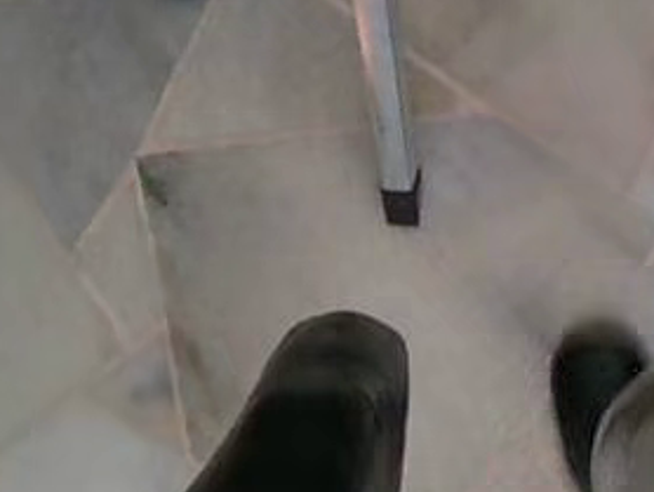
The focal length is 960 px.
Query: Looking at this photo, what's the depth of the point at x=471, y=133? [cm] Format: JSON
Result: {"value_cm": 64}
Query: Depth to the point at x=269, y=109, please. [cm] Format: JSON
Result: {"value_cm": 66}
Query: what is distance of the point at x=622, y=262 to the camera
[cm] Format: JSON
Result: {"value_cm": 61}
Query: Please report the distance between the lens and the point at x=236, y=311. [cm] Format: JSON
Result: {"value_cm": 67}
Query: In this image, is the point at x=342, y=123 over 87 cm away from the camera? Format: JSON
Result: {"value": false}
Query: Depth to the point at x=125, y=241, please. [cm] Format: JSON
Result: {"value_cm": 68}
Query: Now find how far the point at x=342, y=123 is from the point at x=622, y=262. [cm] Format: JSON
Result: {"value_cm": 21}
